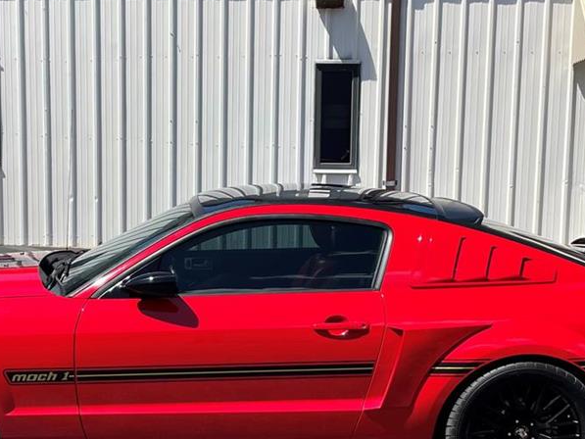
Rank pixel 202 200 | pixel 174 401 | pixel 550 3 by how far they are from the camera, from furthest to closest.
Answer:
1. pixel 550 3
2. pixel 202 200
3. pixel 174 401

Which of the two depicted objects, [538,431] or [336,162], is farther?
[336,162]

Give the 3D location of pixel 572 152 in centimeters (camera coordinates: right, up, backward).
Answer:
(354, 85, -1089)

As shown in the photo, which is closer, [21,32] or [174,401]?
[174,401]

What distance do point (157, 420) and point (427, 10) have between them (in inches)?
326

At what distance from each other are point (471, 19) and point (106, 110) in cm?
483

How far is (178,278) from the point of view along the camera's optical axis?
3.81 meters

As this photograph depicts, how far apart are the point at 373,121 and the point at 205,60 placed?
7.60 ft

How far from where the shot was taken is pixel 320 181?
11066mm

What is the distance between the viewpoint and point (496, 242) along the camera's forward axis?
399 cm

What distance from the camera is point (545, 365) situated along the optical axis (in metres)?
3.76

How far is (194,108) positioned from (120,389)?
299 inches

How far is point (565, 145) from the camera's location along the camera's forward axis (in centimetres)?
1089

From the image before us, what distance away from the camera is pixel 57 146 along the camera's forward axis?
10.9m

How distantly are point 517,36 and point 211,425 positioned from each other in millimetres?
8418

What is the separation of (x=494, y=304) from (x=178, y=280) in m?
1.43

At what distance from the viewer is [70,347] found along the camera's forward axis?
3599 millimetres

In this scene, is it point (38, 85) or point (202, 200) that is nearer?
point (202, 200)

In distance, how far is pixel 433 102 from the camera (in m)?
10.9

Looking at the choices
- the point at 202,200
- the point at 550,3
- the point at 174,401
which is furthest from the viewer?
the point at 550,3

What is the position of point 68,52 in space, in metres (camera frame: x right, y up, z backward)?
(-2.94, 2.18, -10.81)

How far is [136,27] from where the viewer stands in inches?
425

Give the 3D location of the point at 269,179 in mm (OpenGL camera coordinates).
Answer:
(-305, 519, -10984)
